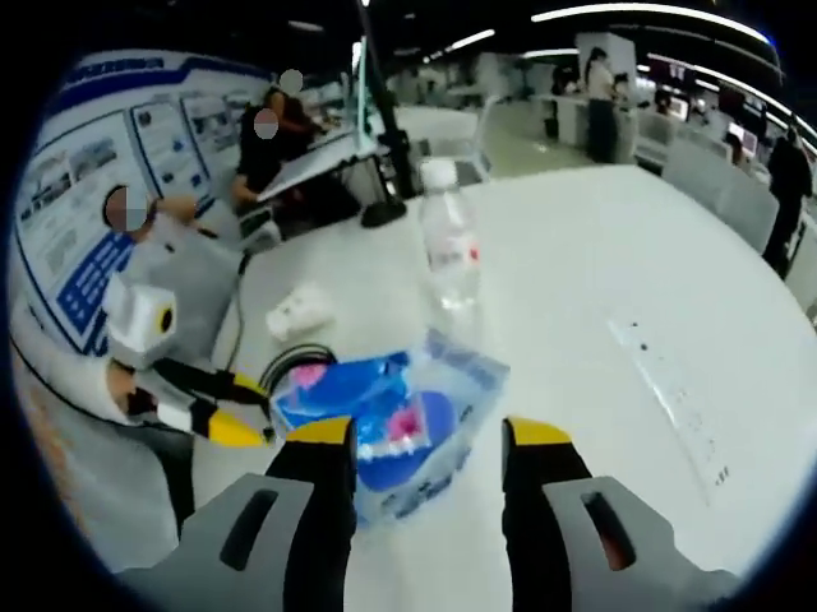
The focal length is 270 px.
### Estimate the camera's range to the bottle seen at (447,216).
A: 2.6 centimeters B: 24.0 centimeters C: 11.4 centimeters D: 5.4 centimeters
B

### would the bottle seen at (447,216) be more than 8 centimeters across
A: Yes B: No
B

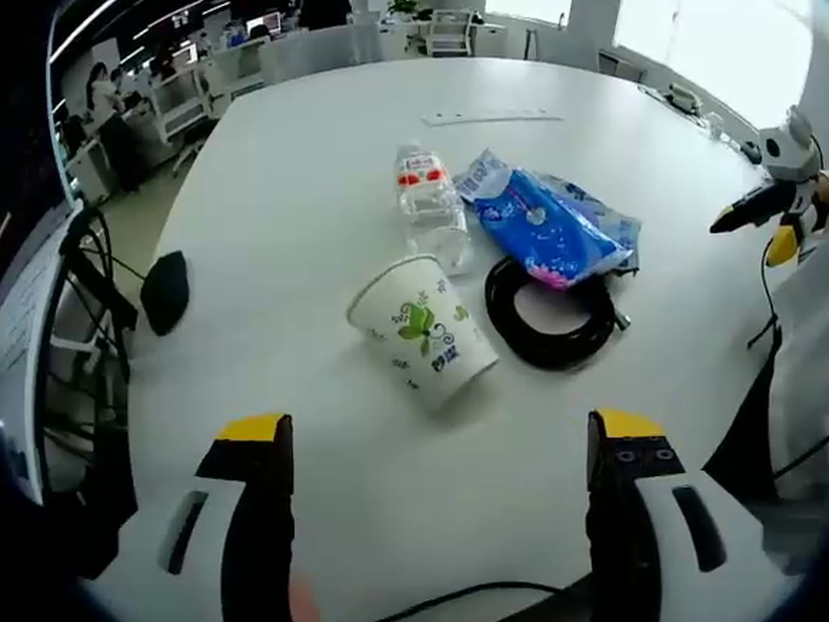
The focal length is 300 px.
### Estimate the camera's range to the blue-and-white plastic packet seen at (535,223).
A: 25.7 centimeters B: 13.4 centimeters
A

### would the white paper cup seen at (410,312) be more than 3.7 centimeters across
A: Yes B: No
A

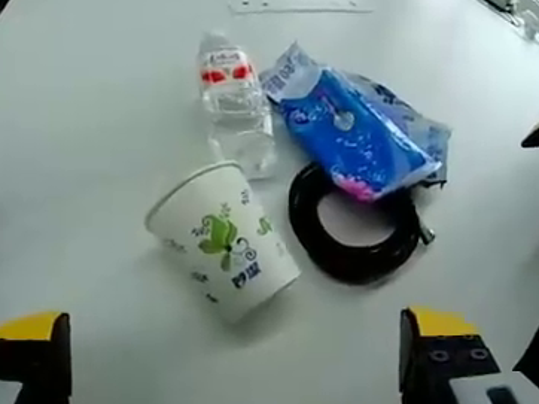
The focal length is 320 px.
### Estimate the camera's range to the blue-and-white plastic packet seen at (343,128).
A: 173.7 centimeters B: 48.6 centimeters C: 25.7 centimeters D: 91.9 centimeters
C

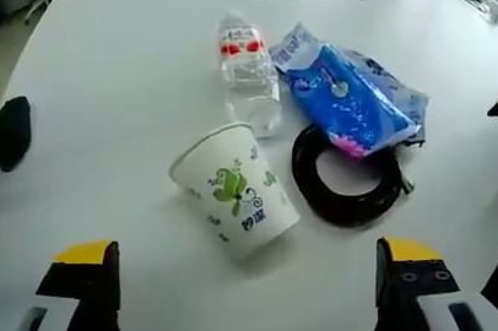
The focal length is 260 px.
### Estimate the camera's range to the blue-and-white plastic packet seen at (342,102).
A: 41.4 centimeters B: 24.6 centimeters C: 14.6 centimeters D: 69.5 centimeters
B

